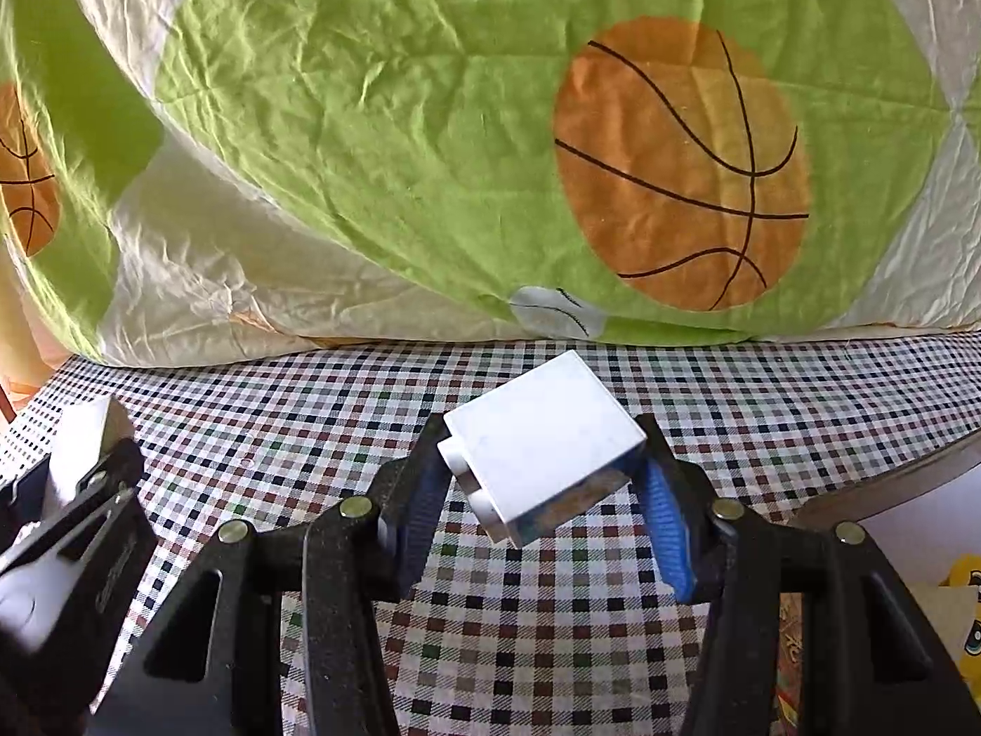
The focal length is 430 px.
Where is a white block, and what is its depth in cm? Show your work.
Pixel: (543, 444)
Edges: (464, 491), (621, 405)
Size in pixels = sqrt((621 - 464)^2 + (491 - 405)^2) = 179 px
Real size ≈ 4.2 cm
Distance from the camera = focal length * real size / size in pixels = 430 * 4.2 / 179 = 10.1 cm
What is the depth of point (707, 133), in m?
0.191
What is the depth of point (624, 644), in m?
0.124
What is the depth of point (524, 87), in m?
0.176
